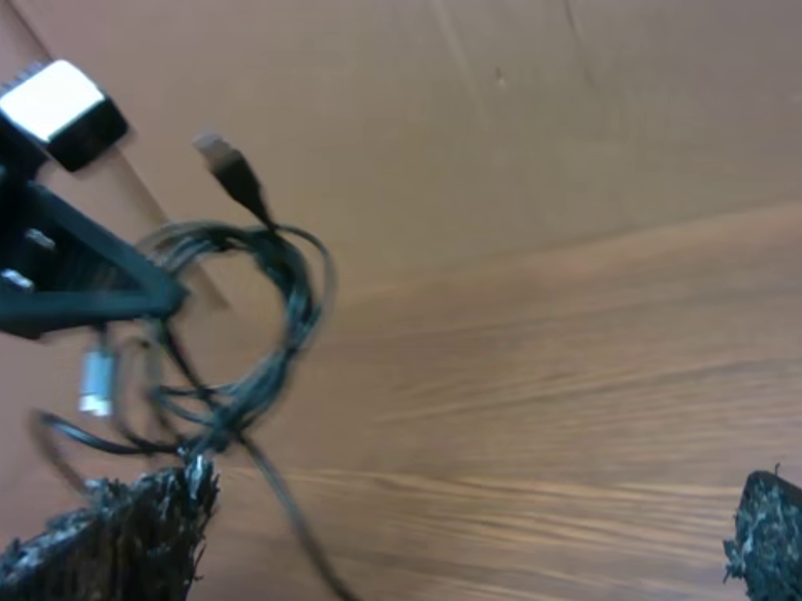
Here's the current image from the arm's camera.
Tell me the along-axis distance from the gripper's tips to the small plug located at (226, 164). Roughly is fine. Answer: approx. 0.19m
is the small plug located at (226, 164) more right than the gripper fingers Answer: no
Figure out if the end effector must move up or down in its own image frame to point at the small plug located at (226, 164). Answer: up
